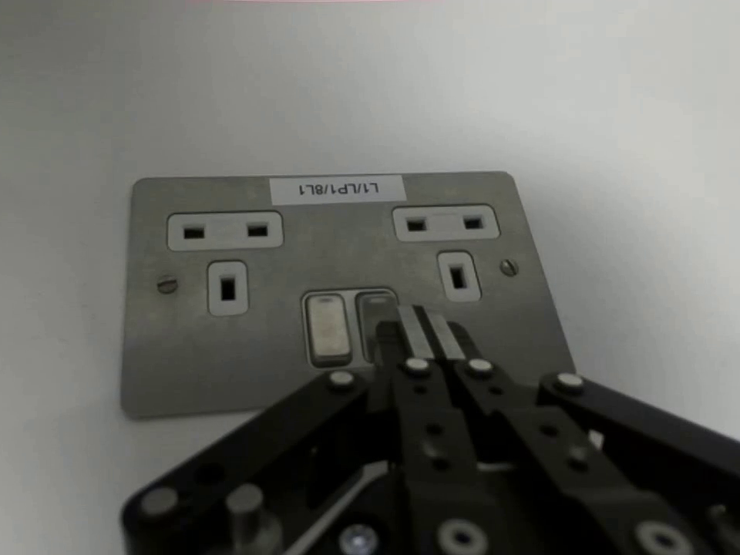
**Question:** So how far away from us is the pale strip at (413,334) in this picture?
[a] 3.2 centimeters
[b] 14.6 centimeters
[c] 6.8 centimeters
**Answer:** b

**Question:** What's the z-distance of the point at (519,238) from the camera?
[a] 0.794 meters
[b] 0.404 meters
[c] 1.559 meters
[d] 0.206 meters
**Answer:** d

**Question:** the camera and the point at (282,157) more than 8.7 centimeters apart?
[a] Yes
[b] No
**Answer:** a

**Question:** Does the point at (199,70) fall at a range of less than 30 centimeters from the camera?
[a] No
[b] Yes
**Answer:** b

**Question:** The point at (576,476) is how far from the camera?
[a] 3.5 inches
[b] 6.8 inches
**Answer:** a

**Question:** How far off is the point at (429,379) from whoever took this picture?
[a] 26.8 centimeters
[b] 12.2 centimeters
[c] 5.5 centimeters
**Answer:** b

